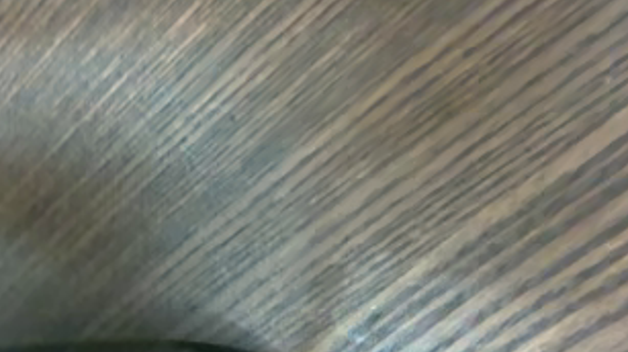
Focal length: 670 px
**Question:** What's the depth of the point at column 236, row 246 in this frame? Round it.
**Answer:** 13 cm.

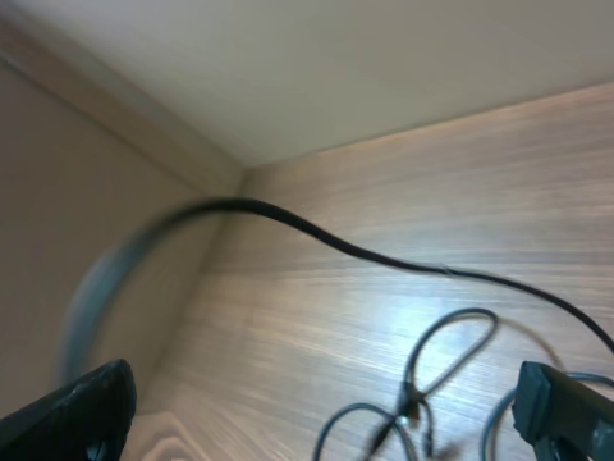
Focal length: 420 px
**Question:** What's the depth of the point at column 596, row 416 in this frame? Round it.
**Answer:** 7 cm.

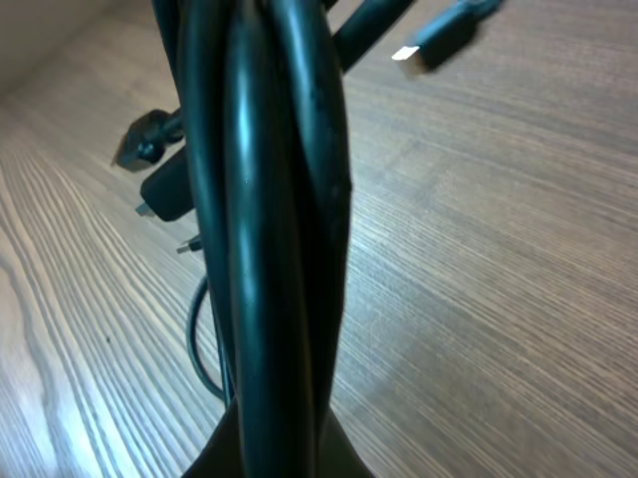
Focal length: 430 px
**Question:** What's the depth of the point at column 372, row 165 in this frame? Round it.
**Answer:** 35 cm.

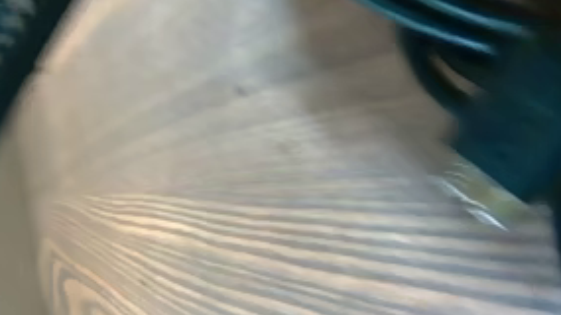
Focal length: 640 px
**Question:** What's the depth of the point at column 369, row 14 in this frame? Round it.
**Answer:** 20 cm.

